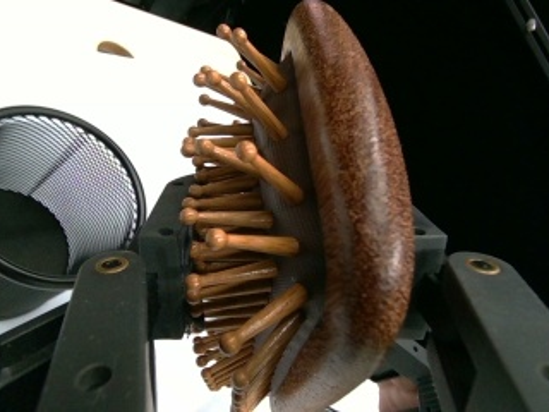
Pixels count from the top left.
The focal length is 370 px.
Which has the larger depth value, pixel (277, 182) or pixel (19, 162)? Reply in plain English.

Of pixel (277, 182) and pixel (19, 162), the more remote from the camera is pixel (19, 162).

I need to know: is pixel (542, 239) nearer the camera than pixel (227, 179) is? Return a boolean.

False

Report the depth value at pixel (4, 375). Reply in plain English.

In camera coordinates, pixel (4, 375) has a depth of 6.1 centimetres.

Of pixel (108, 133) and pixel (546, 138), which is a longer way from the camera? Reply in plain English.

Looking at pixel (108, 133) and pixel (546, 138), the one further back is pixel (546, 138).

